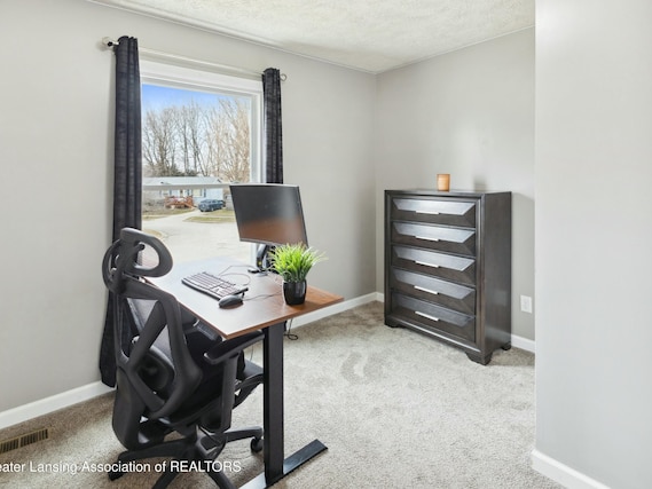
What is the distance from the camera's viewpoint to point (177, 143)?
2.78 metres

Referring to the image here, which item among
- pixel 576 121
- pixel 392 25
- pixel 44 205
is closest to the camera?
pixel 576 121

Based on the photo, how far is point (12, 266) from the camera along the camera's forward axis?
6.75ft

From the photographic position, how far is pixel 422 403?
233 cm

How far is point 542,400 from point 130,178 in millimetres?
2530

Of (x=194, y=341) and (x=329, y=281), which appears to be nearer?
(x=194, y=341)

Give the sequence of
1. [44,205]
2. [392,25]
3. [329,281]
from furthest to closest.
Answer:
[329,281]
[392,25]
[44,205]

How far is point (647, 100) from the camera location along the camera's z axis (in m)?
1.40

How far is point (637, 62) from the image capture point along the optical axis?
142 centimetres

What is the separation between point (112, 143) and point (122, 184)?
29cm

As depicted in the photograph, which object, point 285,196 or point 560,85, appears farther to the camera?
point 285,196

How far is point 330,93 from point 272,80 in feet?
2.44

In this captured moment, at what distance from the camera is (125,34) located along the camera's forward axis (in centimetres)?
237

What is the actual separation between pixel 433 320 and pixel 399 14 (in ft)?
7.41

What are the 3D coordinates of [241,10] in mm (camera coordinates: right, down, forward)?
(-554, -1519, 2458)

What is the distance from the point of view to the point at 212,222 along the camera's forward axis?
3027mm

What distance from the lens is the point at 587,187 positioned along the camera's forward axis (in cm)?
157

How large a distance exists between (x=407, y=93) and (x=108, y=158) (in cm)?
274

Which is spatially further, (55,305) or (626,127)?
(55,305)

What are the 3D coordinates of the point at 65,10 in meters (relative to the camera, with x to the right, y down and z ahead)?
(-1.50, -1.35, 2.13)

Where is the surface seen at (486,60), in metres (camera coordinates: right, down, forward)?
(1.29, -1.49, 3.14)

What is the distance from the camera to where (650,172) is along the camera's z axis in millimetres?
1415

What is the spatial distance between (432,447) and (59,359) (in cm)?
220
